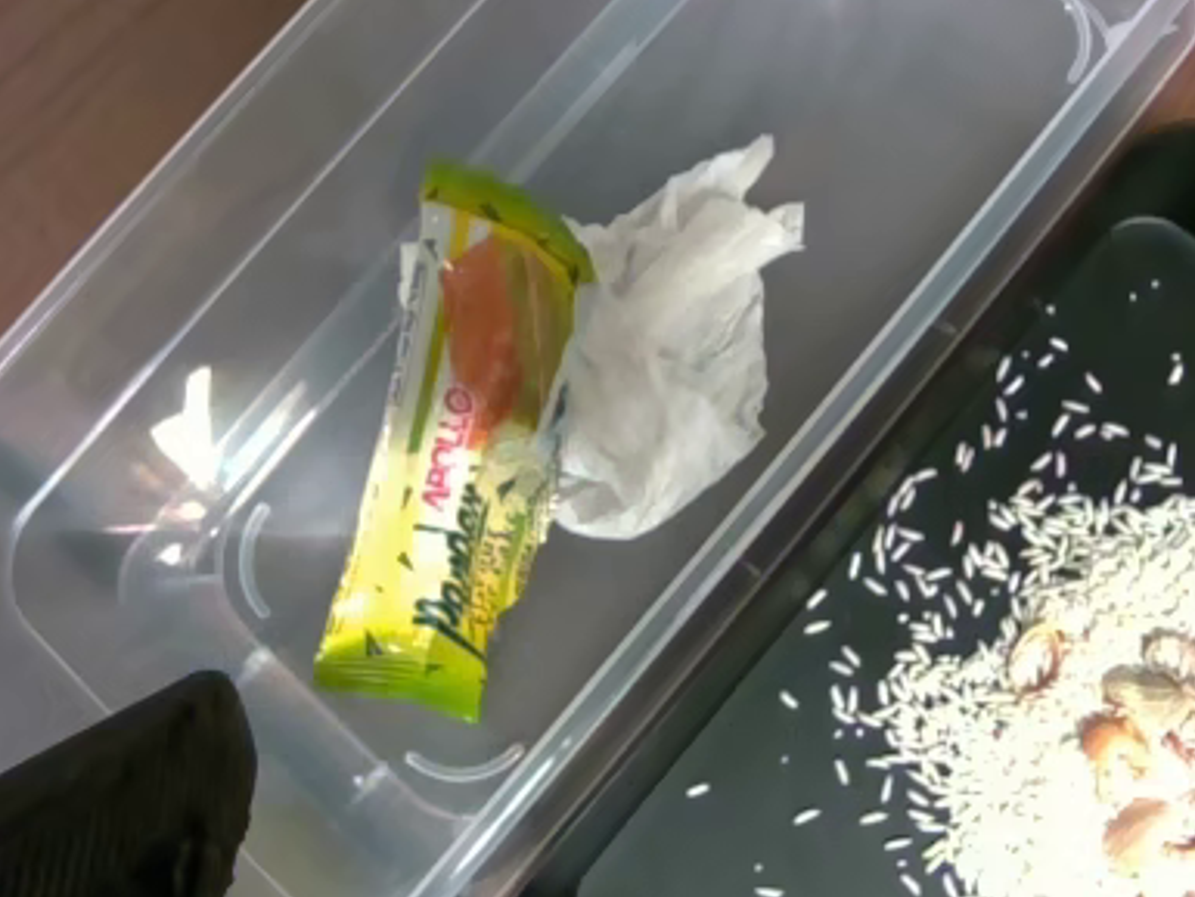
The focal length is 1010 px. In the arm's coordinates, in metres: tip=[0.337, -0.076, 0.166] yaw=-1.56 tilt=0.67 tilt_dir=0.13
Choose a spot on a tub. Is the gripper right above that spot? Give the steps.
Tub: at (113, 395)
Going straight down, the gripper lands at: (791, 677)
Gap right in the picture ≈ -0.145 m
Gap up in the picture ≈ 0.060 m
Picture right, in the arm's axes = (cos(yaw), sin(yaw)) = (cos(-1.56), sin(-1.56)) = (0.011, -1.000)
Picture up, in the arm's axes = (-sin(yaw), cos(yaw)) = (1.000, 0.011)
Move = gap right × picture right + gap up × picture up = -0.145 × (0.011, -1.000) + 0.060 × (1.000, 0.011) = (0.058, 0.146) m
Target = tip + move = (0.337, -0.076) + (0.058, 0.146) = (0.395, 0.070) m
Distance to move = √(0.058² + 0.146²) = 0.157 m
Lined up (within 0.02 m)? 0.157 ≥ 0.02, so no
